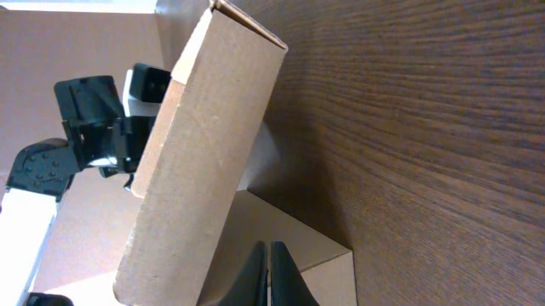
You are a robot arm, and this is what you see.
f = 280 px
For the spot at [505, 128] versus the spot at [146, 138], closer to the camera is the spot at [505, 128].
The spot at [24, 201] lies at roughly 346mm from the camera.
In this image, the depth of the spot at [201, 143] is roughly 125mm.
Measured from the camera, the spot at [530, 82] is 82mm away.
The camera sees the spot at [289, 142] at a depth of 221mm.
